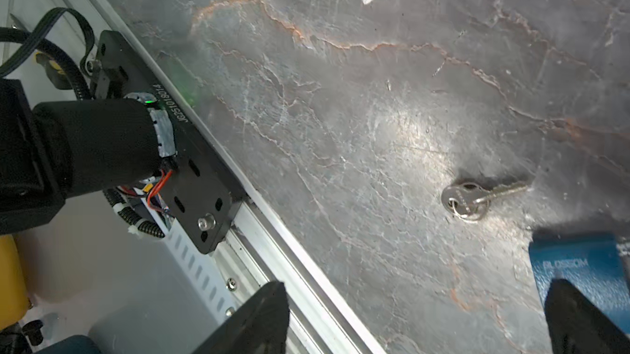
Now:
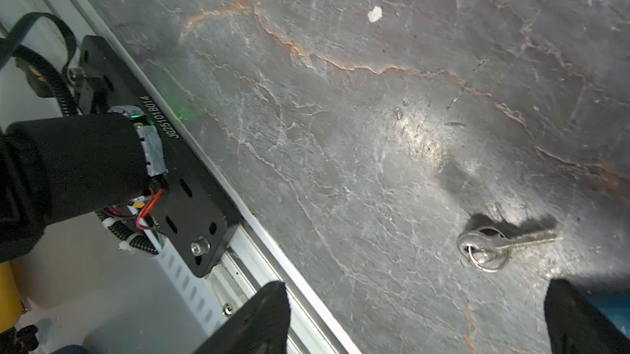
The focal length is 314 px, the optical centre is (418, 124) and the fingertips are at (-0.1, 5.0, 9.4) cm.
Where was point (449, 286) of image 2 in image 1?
[436, 242]
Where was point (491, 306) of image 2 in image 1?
[474, 258]
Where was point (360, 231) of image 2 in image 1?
[355, 197]
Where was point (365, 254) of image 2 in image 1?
[360, 219]
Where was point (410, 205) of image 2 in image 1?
[400, 169]
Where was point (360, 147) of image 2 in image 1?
[355, 118]
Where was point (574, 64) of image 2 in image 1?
[539, 30]
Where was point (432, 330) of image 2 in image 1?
[421, 287]
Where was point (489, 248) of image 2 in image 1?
[470, 201]
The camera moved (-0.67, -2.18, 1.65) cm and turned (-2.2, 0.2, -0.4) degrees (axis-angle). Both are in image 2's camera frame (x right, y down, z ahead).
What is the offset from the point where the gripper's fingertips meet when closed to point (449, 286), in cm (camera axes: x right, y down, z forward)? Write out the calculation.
Same point in image 1: (436, 242)
Lens distortion: small
Without the rotation = (436, 242) rotated by (2.2, -0.2, 0.4) degrees = (434, 229)
Shift in y = 229 - 286 = -57 px
Pixels from centre = 229 - 124 = 105 px
Depth = (focal length · move down - pixels from centre · move ahead) / shift = (314 · (-2.18) - 105 · 1.65) / (-57) = (-684.52 - 173.25) / (-57) = -857.77 / (-57) = 15.0 cm
Right of the camera ≈ 1.5 cm
Down from the camera ≈ 7.3 cm
From the fingertips = (right, down, depth) - fingertips = (1.5, 7.3, 15.0) - (-0.1, 5.0, 9.4) = (1.6, 2.3, 5.6) cm
Would the fingertips close on that exact spot? no
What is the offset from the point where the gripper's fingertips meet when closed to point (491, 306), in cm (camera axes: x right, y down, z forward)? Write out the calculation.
Same point in image 1: (474, 258)
Lens distortion: small
Without the rotation = (474, 258) rotated by (2.2, -0.2, 0.4) degrees = (471, 244)
Shift in y = 244 - 306 = -62 px
Pixels from centre = 244 - 124 = 120 px
Depth = (focal length · move down - pixels from centre · move ahead) / shift = (314 · (-2.18) - 120 · 1.65) / (-62) = (-684.52 - 198) / (-62) = -882.52 / (-62) = 14.2 cm
Right of the camera ≈ 3.3 cm
Down from the camera ≈ 7.7 cm
From the fingertips = (right, down, depth) - fingertips = (3.3, 7.7, 14.2) - (-0.1, 5.0, 9.4) = (3.4, 2.7, 4.8) cm
Would the fingertips close on that exact spot? no
